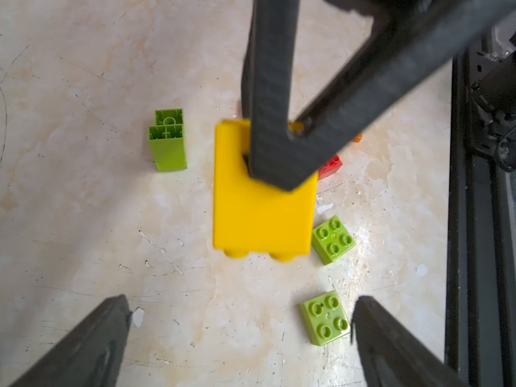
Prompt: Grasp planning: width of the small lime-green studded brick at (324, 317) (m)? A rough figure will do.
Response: roughly 0.03 m

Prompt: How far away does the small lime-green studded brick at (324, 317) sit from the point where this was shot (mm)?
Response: Close to 226 mm.

